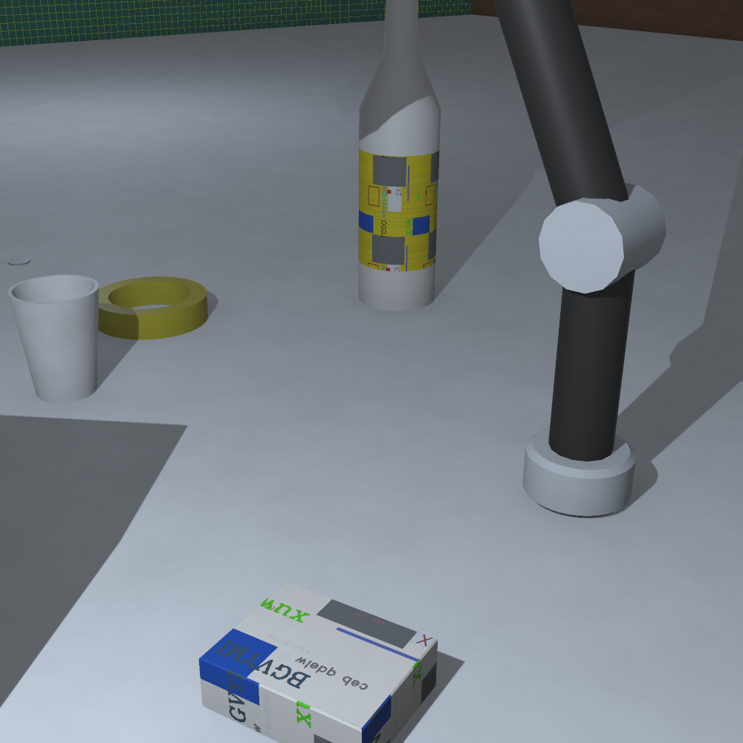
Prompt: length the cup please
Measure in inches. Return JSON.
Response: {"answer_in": 4.0}

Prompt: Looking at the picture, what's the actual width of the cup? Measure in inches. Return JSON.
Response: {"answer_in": 2.2}

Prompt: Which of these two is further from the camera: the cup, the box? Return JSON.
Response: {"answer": "cup"}

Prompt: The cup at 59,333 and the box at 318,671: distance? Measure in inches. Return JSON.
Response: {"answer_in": 15.5}

